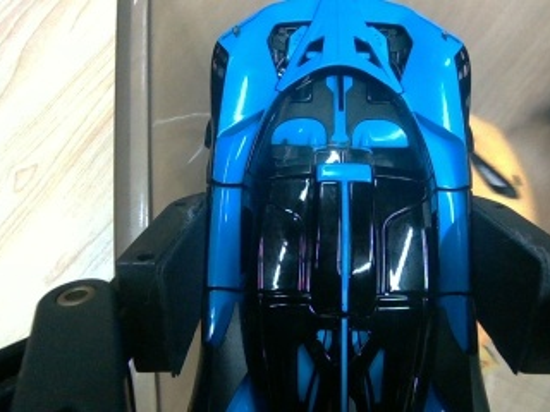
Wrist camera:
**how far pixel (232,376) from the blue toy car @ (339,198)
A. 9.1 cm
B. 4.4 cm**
B

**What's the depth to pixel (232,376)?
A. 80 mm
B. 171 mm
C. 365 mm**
A

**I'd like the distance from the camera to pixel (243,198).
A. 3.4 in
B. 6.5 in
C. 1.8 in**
A

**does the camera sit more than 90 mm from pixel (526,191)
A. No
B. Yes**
B

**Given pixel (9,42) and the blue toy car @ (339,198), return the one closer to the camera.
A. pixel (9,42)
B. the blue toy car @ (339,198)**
B

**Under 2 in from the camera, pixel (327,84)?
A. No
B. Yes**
A

